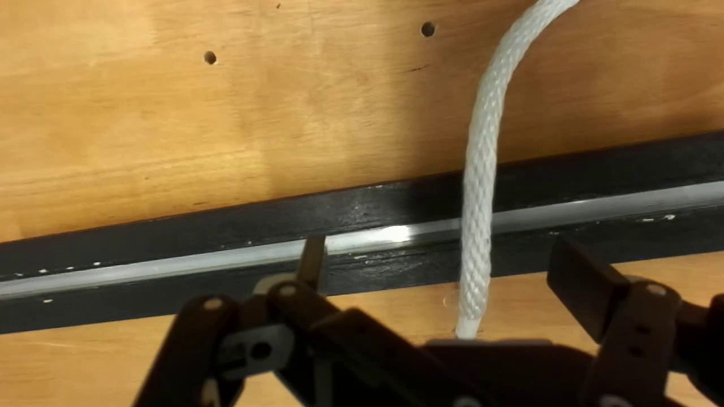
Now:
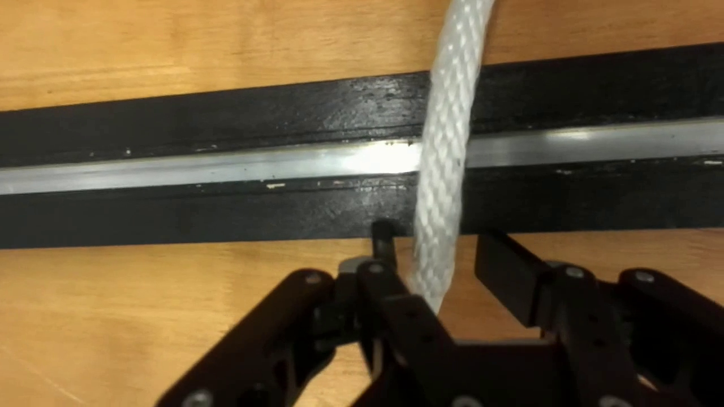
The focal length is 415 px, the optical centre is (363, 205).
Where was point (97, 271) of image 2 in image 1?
hidden
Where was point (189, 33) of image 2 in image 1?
[254, 124]
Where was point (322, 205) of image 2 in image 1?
[394, 267]
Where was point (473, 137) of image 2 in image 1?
[493, 214]
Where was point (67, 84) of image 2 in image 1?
[160, 171]
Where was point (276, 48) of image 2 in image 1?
[327, 131]
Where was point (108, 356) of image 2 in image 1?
hidden
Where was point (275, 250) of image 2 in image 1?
hidden
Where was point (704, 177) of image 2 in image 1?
[643, 229]
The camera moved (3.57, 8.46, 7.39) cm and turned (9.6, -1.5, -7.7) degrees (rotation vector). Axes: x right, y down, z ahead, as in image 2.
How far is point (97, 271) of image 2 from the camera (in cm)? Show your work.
In image 1: hidden, so can't triangulate
Depth by eye ≈ 26.1 cm
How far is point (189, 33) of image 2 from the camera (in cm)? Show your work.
In image 1: (254, 124)
Lens distortion: small
With the camera's turn undone = (254, 124) rotated by (-9.6, 1.5, 7.7) degrees = (275, 182)
Parallax in y = 182 - 33 = 149 px
Pixels from centre = 182 - 205 = -23 px
Depth = (focal length × move down - pixels from centre × move ahead) / parallax = (415 × 8.46 - (-23) × 7.39) / 149 = (3510.9 - (-169.97)) / 149 = 3680.87 / 149 = 24.7 cm
